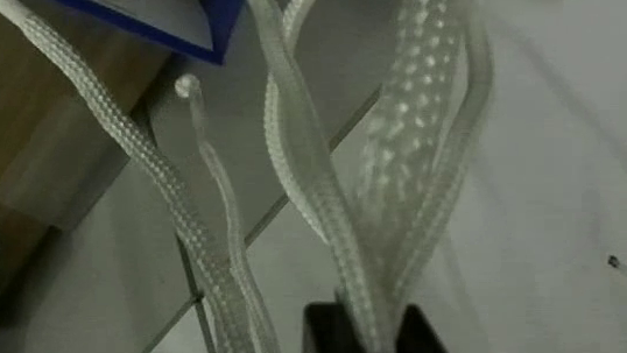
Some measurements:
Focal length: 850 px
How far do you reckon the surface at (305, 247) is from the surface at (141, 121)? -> 319 mm
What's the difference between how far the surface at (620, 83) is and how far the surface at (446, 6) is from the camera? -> 255 mm
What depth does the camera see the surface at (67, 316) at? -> 796 mm
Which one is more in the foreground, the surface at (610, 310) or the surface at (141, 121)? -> The surface at (610, 310)
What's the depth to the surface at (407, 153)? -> 166 mm
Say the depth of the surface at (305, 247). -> 559 mm
